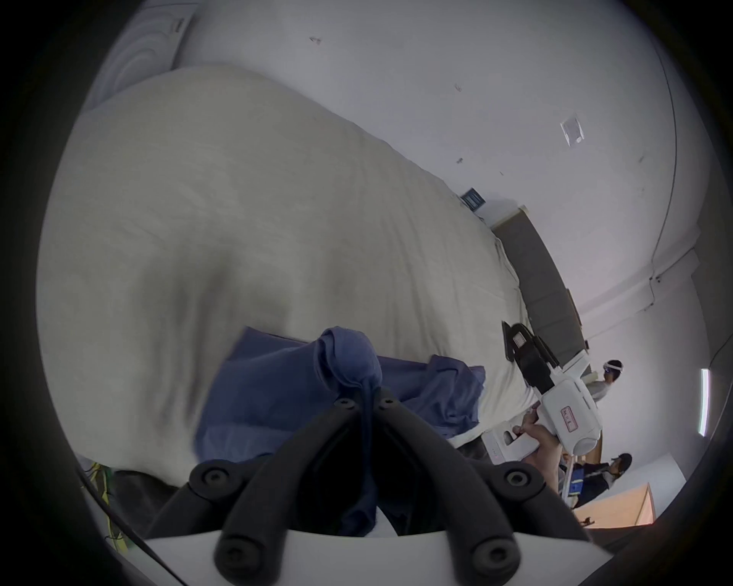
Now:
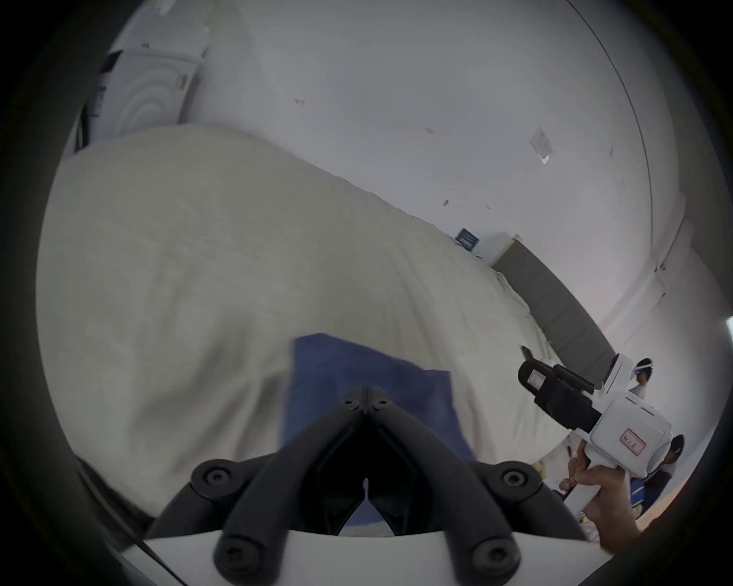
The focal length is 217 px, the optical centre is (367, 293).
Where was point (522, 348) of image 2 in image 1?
[503, 324]
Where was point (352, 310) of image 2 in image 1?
[363, 301]
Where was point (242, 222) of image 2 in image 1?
[254, 205]
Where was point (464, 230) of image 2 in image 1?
[472, 190]
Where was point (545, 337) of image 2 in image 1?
[526, 313]
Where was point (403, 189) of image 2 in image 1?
[417, 140]
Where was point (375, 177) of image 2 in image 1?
[389, 123]
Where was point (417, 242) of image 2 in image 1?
[424, 207]
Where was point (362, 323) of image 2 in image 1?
[370, 314]
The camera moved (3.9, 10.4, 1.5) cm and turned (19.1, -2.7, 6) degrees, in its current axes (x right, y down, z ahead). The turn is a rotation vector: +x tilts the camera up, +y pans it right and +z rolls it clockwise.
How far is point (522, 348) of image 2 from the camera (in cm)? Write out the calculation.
In image 1: (503, 324)
Lens distortion: too large to triangulate
Depth by eye ~ 65.0 cm
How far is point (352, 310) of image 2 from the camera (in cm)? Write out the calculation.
In image 1: (363, 301)
Lens distortion: small
With the camera's turn undone = (363, 301) rotated by (-19.1, 2.7, -6) degrees = (378, 377)
Shift in y = 377 - 310 = 67 px
Pixels from centre = 377 - 293 = 84 px
Depth = (focal length * move down - pixels from centre * move ahead) / shift = (217 * 10.4 - 84 * 1.5) / 67 = (2256.8 - 126) / 67 = 2130.8 / 67 = 31.8 cm
